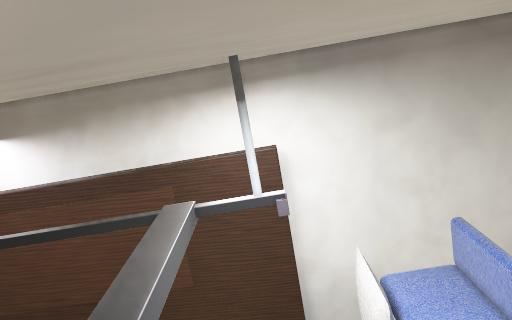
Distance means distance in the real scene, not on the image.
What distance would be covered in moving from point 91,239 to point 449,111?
265.9cm

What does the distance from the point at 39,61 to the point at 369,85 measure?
291.8cm

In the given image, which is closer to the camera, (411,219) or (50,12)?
(50,12)

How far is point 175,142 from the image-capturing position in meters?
3.248

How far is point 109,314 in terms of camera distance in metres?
0.931

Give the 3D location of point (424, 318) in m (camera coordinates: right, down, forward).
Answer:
(0.786, 0.739, 2.130)

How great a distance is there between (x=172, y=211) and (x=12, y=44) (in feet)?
4.323

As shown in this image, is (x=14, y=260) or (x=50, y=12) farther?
(x=14, y=260)

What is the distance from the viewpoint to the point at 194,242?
320.3 cm

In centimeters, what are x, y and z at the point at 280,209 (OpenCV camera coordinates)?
(8.5, 17.3, 159.2)

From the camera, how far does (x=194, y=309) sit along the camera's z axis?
3311mm

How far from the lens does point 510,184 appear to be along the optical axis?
10.790ft

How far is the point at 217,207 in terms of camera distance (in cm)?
160.6

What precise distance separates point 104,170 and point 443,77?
2472 mm

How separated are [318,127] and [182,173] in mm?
999

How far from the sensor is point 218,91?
3170mm

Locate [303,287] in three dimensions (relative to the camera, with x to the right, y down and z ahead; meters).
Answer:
(0.361, 0.970, 3.473)

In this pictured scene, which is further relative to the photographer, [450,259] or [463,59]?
[450,259]

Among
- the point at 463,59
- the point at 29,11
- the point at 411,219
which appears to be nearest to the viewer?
the point at 29,11

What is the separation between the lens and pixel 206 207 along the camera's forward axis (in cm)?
160.7

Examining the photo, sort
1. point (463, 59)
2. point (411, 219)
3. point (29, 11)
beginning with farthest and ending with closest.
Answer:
point (411, 219), point (463, 59), point (29, 11)

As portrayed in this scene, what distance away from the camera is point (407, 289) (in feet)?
7.871

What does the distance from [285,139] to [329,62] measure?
0.609 meters
